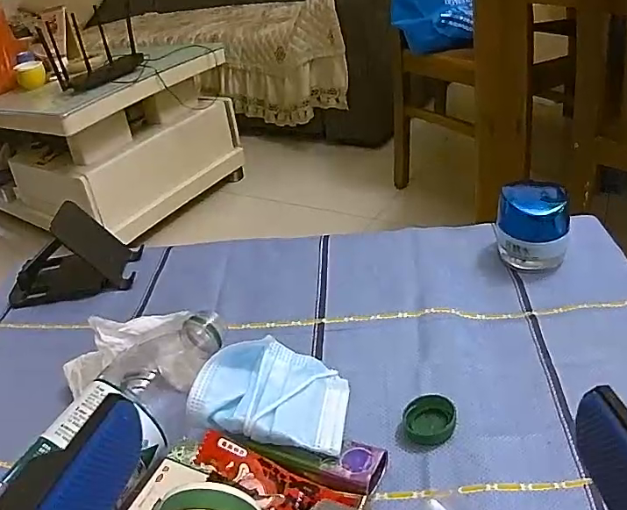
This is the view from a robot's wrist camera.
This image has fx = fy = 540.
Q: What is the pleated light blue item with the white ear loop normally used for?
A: It is worn over the nose and mouth to help block germs and dust.
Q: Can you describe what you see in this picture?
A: I see a table covered with a blue cloth holding a face mask, a green cap, a blue-lidded jar, a black stand and a pile of packaging, with a living area behind it.
Q: What distance is the blue-lidded jar seen at <530, 224> from the camera at (centimetres)? Roughly is fine. Tell me briefly.
A: Somewhere near 41 cm.
